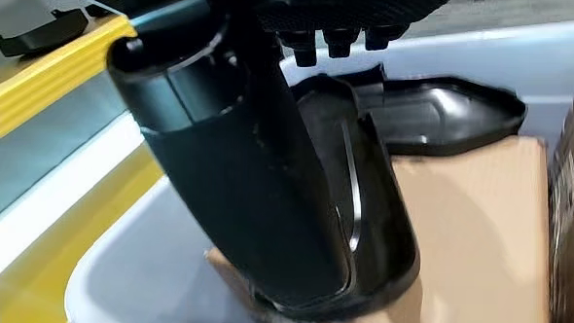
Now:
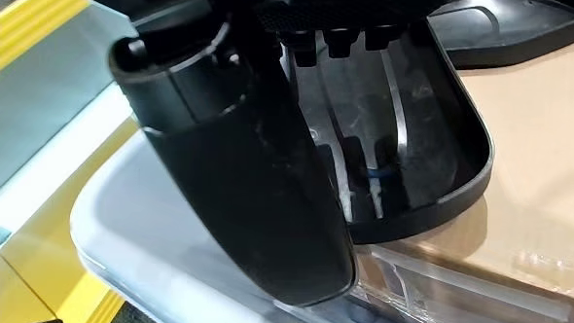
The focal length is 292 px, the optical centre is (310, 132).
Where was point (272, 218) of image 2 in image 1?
on the gripper
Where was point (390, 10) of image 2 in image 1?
on the gripper
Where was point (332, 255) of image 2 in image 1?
on the gripper
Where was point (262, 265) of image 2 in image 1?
on the gripper
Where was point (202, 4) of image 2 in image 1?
on the gripper
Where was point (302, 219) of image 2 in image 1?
on the gripper
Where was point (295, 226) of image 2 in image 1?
on the gripper
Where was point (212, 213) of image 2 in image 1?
on the gripper
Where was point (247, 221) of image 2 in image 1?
on the gripper
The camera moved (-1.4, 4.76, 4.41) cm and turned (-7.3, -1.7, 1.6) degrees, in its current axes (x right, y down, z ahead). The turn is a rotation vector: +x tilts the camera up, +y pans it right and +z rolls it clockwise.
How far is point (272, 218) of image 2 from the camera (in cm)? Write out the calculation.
Same point in image 1: it moves with the camera, so can't triangulate
Estimated depth ≈ 6.8 cm
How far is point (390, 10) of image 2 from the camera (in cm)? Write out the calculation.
Same point in image 1: it moves with the camera, so can't triangulate
Estimated depth ≈ 6.1 cm
